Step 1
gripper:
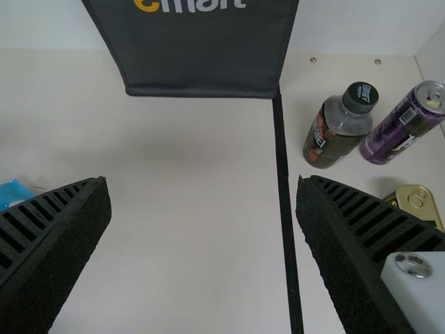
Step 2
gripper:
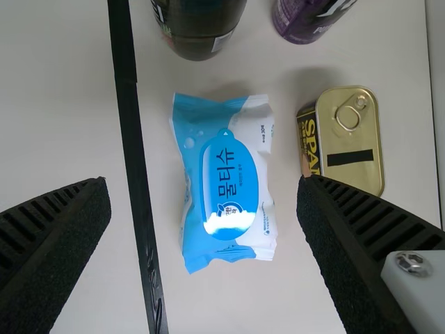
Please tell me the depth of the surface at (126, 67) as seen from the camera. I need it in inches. 10.1
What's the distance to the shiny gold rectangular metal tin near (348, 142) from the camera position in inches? 9.2
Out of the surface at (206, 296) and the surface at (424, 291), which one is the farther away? surface at (206, 296)
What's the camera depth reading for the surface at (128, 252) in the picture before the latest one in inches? 16.4
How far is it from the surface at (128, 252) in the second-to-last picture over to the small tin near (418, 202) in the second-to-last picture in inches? 17.7
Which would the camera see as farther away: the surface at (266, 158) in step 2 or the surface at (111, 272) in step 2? surface at (111, 272) in step 2
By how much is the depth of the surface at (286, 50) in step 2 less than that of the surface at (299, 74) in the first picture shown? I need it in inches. 11.9
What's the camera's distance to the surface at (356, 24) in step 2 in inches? 11.1
